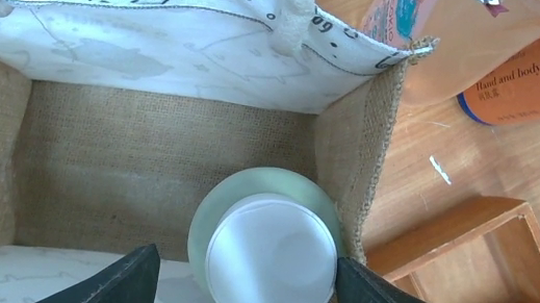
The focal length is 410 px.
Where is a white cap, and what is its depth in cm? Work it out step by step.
Position in the image: (270, 264)
Edge pixels: (212, 235), (331, 294)
Span in the image = sqrt((331 - 212)**2 + (294 - 235)**2) = 133 px
Real span ~ 4.4 cm
Depth = focal length * real span / span in the image = 410 * 4.4 / 133 = 13.6 cm
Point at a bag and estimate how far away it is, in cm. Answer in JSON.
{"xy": [85, 96], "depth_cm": 27.6}
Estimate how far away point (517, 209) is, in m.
0.254
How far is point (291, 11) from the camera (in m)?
0.130
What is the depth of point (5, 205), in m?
0.251
